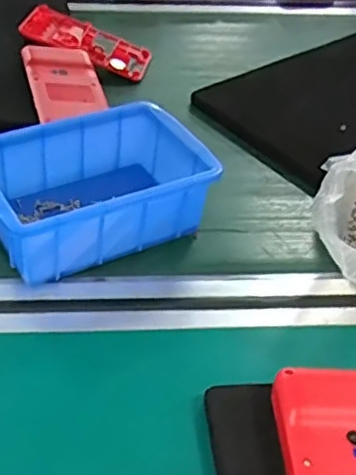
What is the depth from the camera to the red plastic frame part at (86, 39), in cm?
57.1
